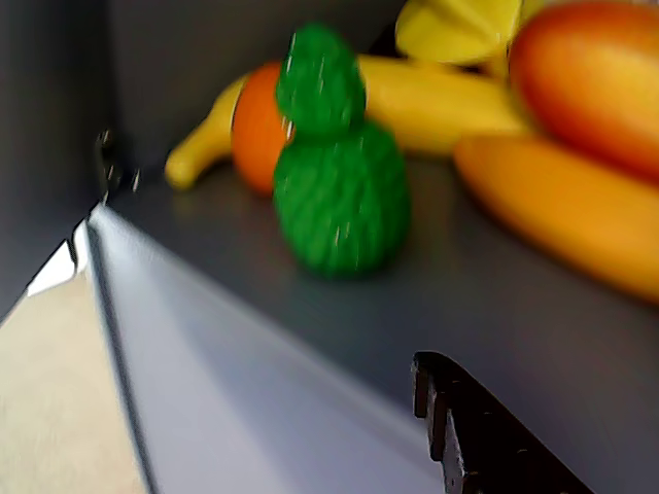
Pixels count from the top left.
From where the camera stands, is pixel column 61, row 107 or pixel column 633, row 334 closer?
pixel column 633, row 334
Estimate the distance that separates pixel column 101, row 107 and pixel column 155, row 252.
67 millimetres
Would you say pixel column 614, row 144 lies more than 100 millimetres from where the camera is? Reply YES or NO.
YES
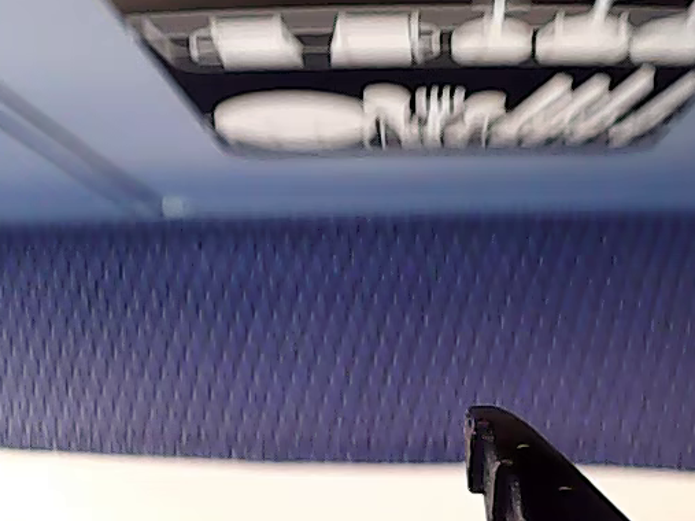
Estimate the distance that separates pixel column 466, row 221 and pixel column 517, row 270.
30 millimetres
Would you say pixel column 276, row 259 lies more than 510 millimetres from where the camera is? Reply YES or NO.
NO
